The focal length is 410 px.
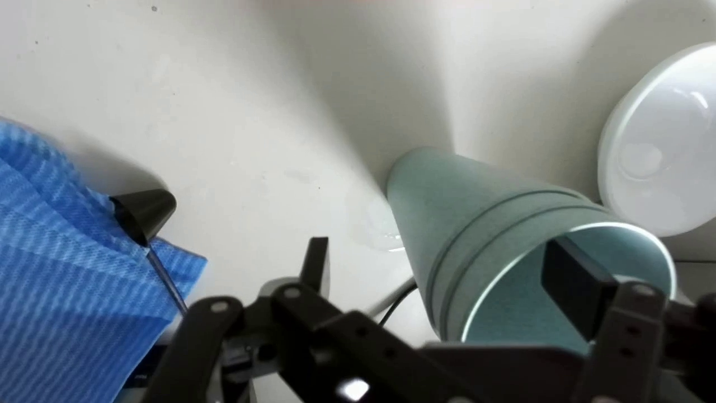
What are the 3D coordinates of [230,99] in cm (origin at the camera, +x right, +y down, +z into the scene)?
(-7.8, -6.3, 24.7)

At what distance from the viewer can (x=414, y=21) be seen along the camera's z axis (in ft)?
0.820

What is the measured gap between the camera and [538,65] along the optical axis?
0.275m

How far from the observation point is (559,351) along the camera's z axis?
0.094 m

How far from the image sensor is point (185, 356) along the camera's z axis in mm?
90

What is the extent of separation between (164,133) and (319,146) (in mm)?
93

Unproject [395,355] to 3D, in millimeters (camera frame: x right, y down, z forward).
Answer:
(7, 31, 84)

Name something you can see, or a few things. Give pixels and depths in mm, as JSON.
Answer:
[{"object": "dark cone", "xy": [150, 207], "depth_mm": 242}, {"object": "white bowl", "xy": [666, 157], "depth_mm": 310}, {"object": "blue cloth", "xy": [84, 280], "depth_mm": 253}, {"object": "worktop", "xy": [240, 168], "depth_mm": 263}]

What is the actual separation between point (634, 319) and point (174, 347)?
0.106 m

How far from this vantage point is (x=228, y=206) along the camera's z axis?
27.1cm

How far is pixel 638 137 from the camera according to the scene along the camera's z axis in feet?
0.976

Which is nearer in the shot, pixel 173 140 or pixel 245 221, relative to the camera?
pixel 173 140

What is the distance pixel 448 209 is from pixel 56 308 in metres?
0.248

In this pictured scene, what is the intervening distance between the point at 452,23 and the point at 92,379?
1.061 ft

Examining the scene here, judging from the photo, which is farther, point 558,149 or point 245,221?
point 558,149

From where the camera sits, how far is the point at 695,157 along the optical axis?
311 millimetres

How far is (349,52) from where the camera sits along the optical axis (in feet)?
0.819

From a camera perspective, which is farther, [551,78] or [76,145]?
[551,78]
